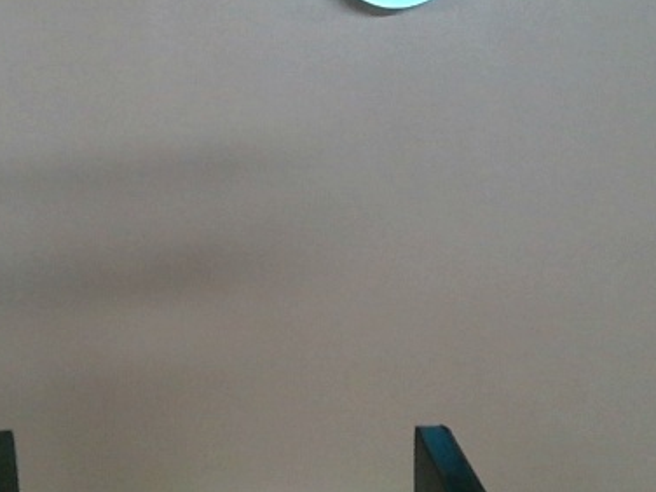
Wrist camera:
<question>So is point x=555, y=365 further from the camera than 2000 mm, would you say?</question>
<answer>No</answer>
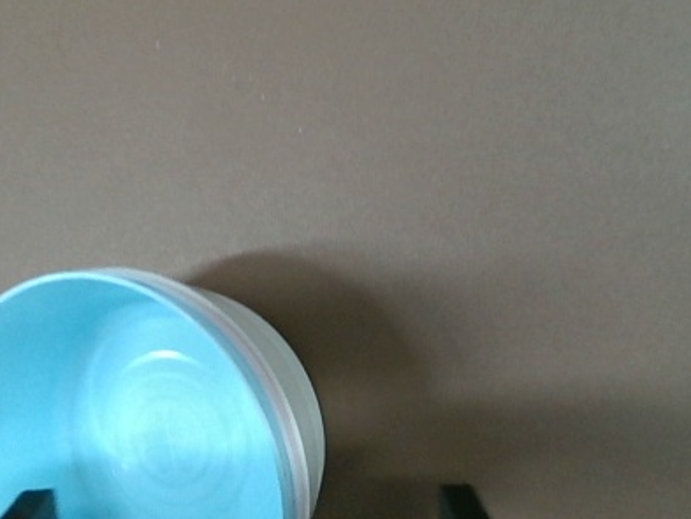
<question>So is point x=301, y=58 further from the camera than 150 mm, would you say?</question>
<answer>Yes</answer>
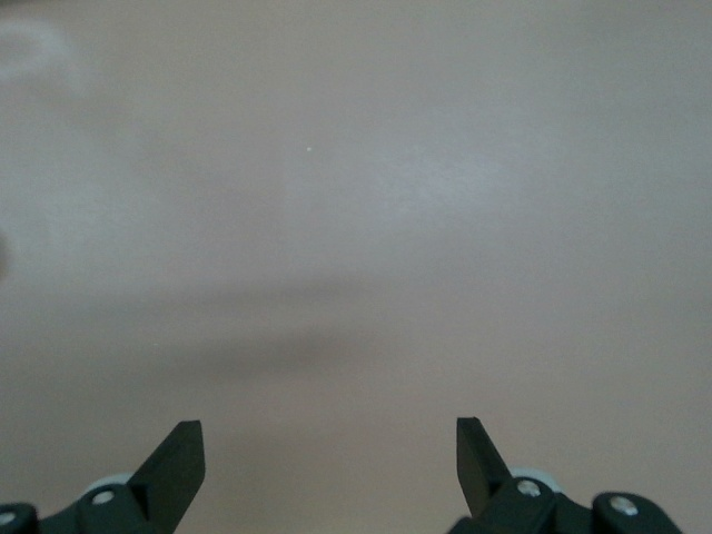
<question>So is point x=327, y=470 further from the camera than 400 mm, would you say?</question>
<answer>Yes</answer>
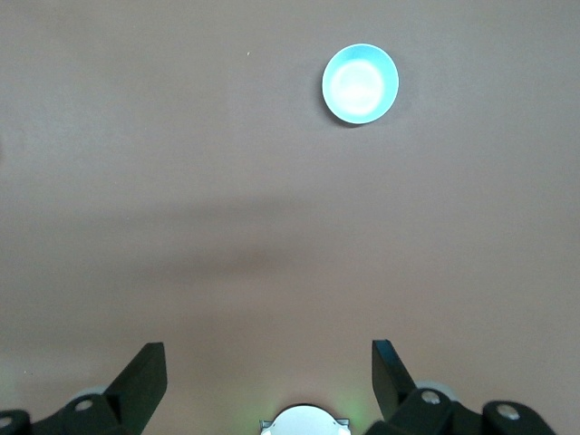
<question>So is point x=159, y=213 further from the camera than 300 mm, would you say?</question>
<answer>Yes</answer>
